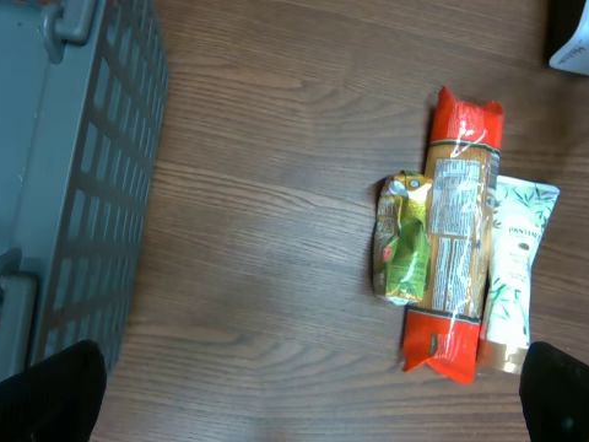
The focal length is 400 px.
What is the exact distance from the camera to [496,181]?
0.421 meters

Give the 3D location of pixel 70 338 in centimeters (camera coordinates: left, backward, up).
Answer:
(12.6, -22.7, -6.6)

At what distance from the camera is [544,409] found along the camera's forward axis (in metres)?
0.078

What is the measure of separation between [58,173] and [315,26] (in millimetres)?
363

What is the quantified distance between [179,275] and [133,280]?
0.149ft

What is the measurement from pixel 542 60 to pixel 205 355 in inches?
20.50

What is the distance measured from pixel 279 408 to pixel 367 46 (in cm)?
41.3

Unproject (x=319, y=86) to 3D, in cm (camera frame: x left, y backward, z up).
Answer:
(-2.9, -45.0, 15.2)

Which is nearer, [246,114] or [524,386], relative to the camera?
[524,386]

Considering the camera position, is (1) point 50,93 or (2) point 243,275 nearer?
(1) point 50,93

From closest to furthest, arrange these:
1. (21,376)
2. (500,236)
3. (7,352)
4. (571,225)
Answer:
(21,376) < (7,352) < (500,236) < (571,225)

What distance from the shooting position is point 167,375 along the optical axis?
1.355ft

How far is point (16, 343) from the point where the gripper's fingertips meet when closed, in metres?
0.126

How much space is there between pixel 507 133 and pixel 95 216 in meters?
0.442

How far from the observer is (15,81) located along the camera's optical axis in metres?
0.420

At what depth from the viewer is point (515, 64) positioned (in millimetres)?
468

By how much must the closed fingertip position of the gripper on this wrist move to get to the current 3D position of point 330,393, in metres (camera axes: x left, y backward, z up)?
(-0.036, -0.326, -0.149)

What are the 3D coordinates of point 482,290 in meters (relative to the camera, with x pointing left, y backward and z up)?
(-0.196, -0.407, -0.072)

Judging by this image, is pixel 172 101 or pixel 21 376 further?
pixel 172 101

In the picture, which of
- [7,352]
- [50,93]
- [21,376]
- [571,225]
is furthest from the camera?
[571,225]

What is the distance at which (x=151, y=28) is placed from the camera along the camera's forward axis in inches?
12.31

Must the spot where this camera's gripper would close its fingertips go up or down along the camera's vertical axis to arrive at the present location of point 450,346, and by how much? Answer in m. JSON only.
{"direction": "down", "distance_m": 0.092}

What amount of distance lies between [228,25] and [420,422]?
1.598 ft

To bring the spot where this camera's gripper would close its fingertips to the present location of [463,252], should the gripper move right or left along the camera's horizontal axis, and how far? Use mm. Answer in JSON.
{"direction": "right", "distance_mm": 169}

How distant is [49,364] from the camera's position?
8.2cm

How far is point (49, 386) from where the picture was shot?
80 mm

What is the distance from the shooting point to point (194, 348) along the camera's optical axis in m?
0.417
